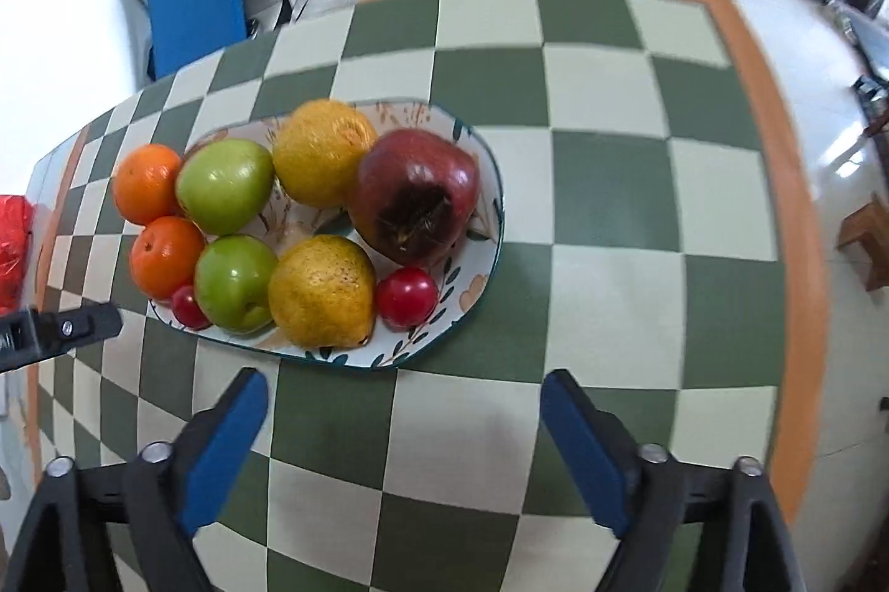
The red apple near <414, 198>: how wide? 0.053 metres.
Depth estimate for the oval patterned plate, please. 0.195 metres.
Kindly provide the distance between the oval patterned plate near <462, 276> and the red apple near <414, 198>. 0.057 metres.
